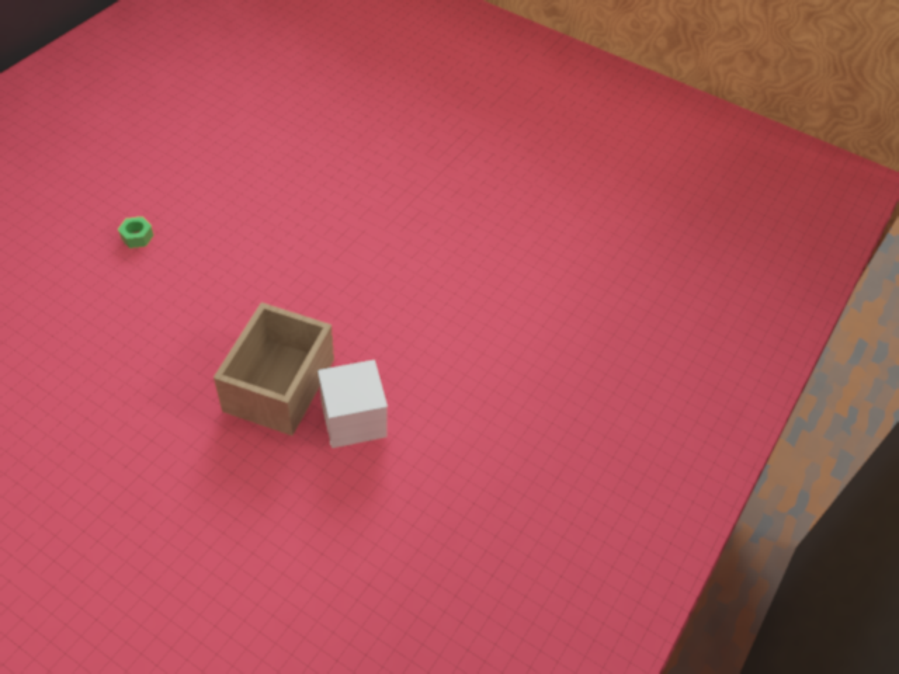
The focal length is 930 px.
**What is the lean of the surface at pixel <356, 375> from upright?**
90 deg

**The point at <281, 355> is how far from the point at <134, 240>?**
18.9 cm

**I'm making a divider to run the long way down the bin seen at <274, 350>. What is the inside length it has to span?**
7.1 cm

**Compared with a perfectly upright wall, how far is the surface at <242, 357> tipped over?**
1 deg

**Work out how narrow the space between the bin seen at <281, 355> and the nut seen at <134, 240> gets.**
15.8 cm

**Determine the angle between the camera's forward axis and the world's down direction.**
38 deg

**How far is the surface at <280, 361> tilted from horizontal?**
0 deg

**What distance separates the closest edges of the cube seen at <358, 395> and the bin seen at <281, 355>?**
0.8 cm

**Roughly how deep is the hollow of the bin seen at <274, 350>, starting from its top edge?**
4.3 cm

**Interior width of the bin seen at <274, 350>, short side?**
5.3 cm

